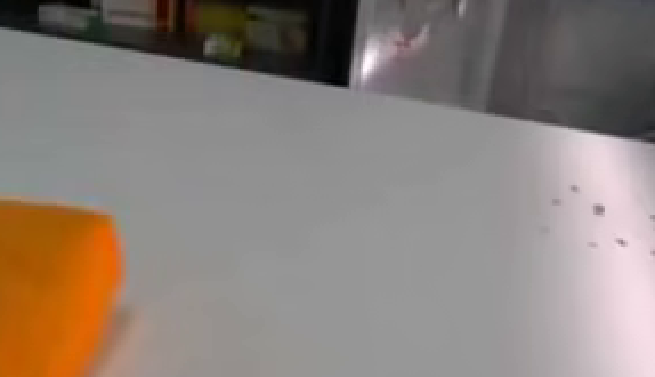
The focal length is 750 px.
### How far away does the surface at (x=151, y=279) sit from the point where this was shot in inches? A rough figure will do.
~15 inches.

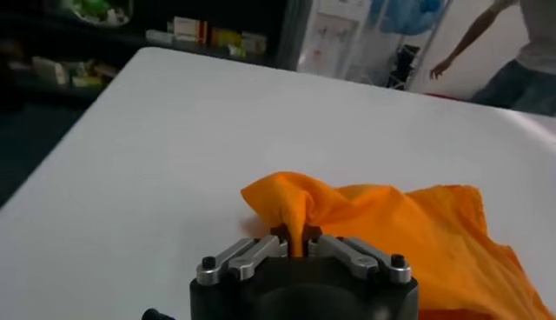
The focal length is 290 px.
### How far away does the surface at (x=468, y=53) sit from the point where this was shot in inches? A rough figure will do.
~80 inches.

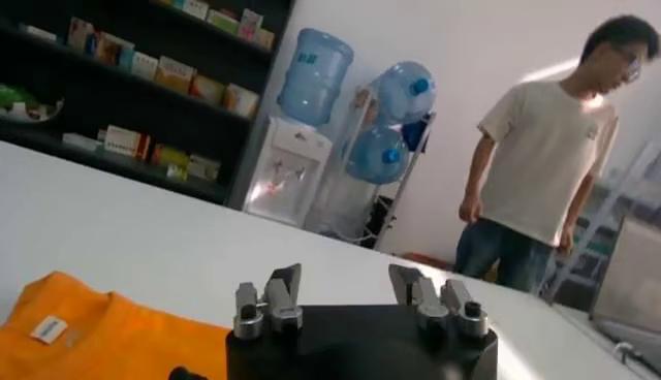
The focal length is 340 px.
### How far away does the surface at (x=309, y=189) sit from the point where this was shot in inches? A rough figure will do.
~63 inches.

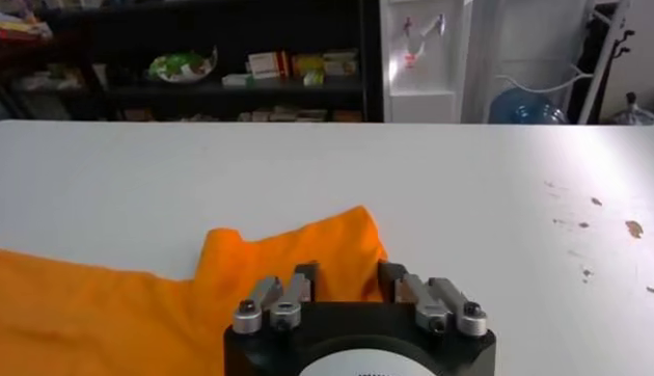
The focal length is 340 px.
### How far away does the surface at (x=268, y=77) sit from the point where this was shot in inches? A rough figure will do.
~66 inches.

